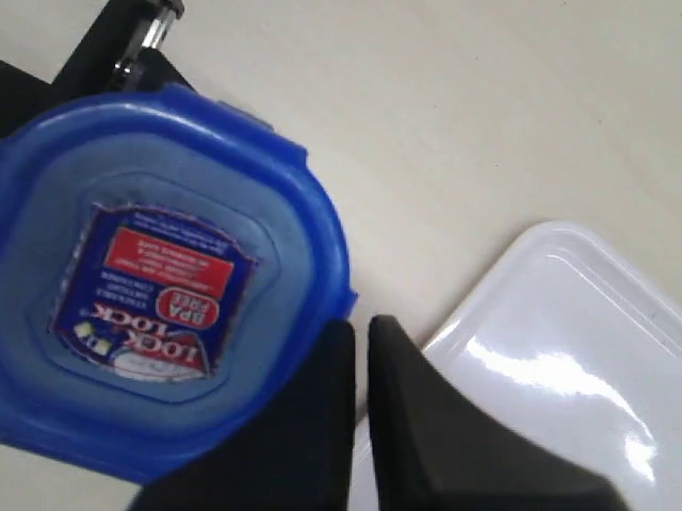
Prompt: I need the width of the sticker at <155, 286>. Answer in mm.
Response: 39 millimeters

Prompt: What depth does the camera see the blue lid at <174, 254> at (mm)?
Response: 128 millimeters

